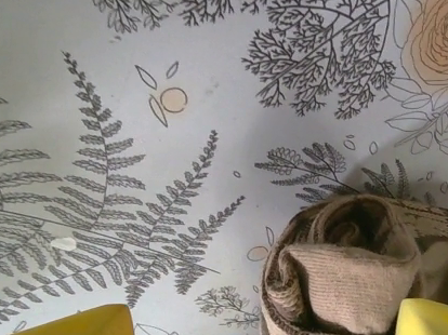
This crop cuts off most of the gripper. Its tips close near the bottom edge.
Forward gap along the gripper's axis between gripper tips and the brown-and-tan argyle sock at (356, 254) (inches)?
0.7 in
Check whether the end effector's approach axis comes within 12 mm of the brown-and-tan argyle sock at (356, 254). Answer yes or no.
No
